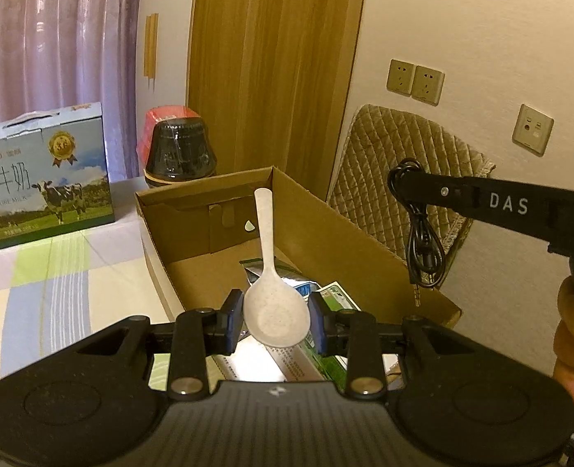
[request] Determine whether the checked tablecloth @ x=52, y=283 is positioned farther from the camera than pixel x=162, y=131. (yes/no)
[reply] No
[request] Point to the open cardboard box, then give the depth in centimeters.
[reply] x=348, y=245, 36.0 cm
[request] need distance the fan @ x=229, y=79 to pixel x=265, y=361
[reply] I'd need a view that shows the fan, and this one doesn't.
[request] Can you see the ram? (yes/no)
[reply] No
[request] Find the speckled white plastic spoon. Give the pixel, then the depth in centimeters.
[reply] x=273, y=290, 16.1 cm
